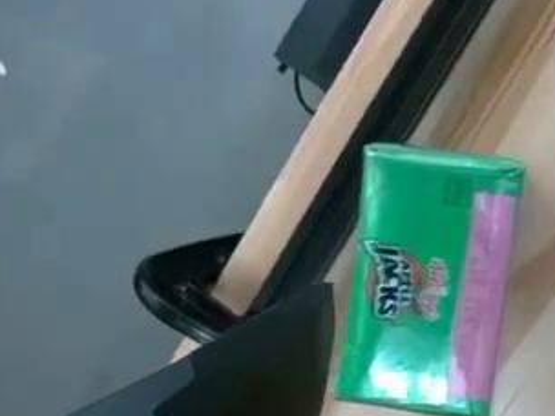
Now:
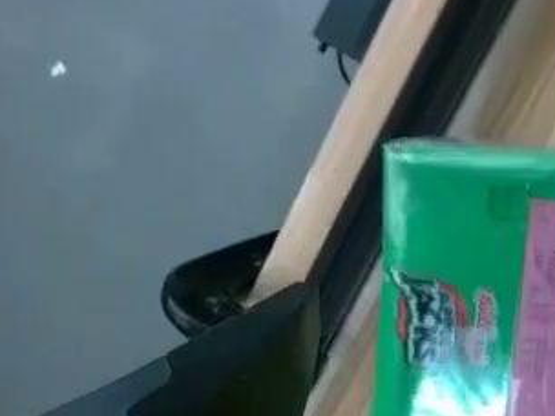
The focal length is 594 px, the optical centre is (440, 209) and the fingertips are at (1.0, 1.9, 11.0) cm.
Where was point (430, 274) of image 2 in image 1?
[395, 245]
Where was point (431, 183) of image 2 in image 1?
[400, 174]
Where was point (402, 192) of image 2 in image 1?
[377, 180]
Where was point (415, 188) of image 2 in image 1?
[387, 178]
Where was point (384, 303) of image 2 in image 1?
[357, 266]
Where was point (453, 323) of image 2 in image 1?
[411, 284]
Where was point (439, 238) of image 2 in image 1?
[403, 217]
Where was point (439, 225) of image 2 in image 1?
[404, 207]
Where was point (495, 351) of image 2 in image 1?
[444, 306]
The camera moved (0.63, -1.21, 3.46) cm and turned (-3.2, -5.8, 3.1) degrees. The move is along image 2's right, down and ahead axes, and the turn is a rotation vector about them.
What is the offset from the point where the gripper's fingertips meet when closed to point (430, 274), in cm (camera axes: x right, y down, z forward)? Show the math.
In image 1: (395, 245)
Lens distortion: small
Corrected for the turn = (395, 245) rotated by (3.2, 5.8, -3.1) degrees = (456, 212)
Shift in y = 212 - 274 = -62 px
Pixels from centre = 212 - 209 = 3 px
Depth = (focal length · move down - pixels from centre · move ahead) / shift = (594 · (-1.21) - 3 · 3.46) / (-62) = (-718.74 - 10.38) / (-62) = -729.12 / (-62) = 11.8 cm
Right of the camera = (x - centre x) · depth / focal length = (430 - 440) · 11.8 / 594 = -0.2 cm
Down from the camera = (y - centre y) · depth / focal length = (274 - 209) · 11.8 / 594 = 1.3 cm
Offset = (right, down, depth) - fingertips = (-0.2, 1.3, 11.8) - (1.0, 1.9, 11.0) = (-1.2, -0.6, 0.8) cm
Is that point where the fingertips would close? maybe
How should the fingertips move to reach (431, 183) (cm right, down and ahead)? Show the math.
In image 1: (400, 174)
Lens distortion: small
Corrected for the turn = (400, 174) rotated by (3.2, 5.8, -3.1) degrees = (457, 141)
Shift in y = 141 - 183 = -42 px
Pixels from centre = 141 - 209 = -68 px
Depth = (focal length · move down - pixels from centre · move ahead) / shift = (594 · (-1.21) - (-68) · 3.46) / (-42) = (-718.74 - (-235.28)) / (-42) = -483.46 / (-42) = 11.5 cm
Right of the camera = (x - centre x) · depth / focal length = (431 - 440) · 11.5 / 594 = -0.2 cm
Down from the camera = (y - centre y) · depth / focal length = (183 - 209) · 11.5 / 594 = -0.5 cm
Offset = (right, down, depth) - fingertips = (-0.2, -0.5, 11.5) - (1.0, 1.9, 11.0) = (-1.2, -2.4, 0.5) cm
Is that point where the fingertips would close? no
